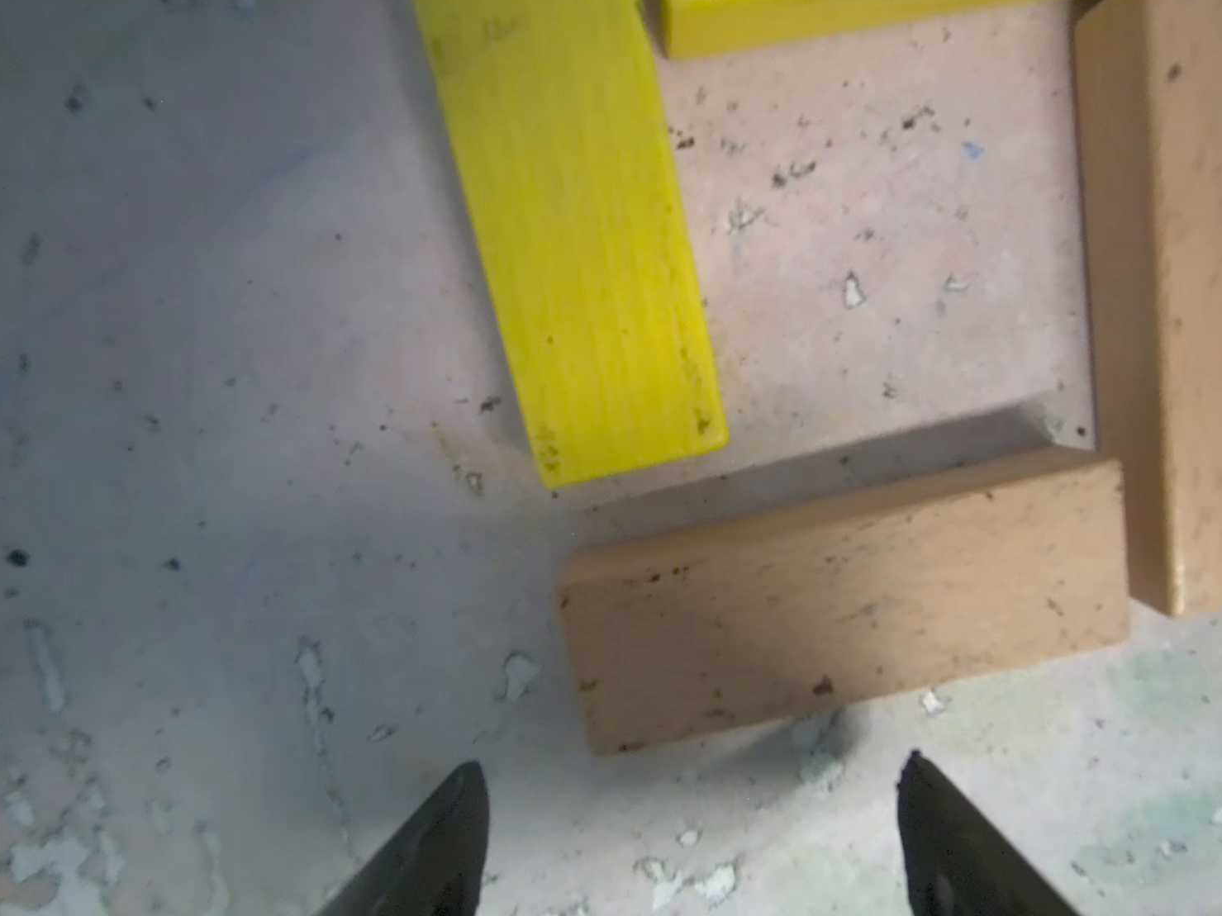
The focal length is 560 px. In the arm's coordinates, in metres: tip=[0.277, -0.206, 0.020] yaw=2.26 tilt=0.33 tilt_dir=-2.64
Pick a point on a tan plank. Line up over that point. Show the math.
Tan plank: at (910, 583)
Going straight down, the gripper lands at: (691, 737)
Error right in the picture ≈ 0.033 m
Error up in the picture ≈ 0.032 m
Picture right, in the arm's axes = (cos(yaw), sin(yaw)) = (cos(2.26), sin(2.26)) = (-0.636, 0.772)
Picture up, in the arm's axes = (-sin(yaw), cos(yaw)) = (-0.772, -0.636)
Move = error right × picture right + error up × picture up = 0.033 × (-0.636, 0.772) + 0.032 × (-0.772, -0.636) = (-0.046, 0.005) m
New position = tip + move = (0.277, -0.206) + (-0.046, 0.005) = (0.231, -0.201) m
Distance to move = √((-0.046)² + 0.005²) = 0.046 m
Lined up already (within 0.02 m)? 0.046 ≥ 0.02, so no
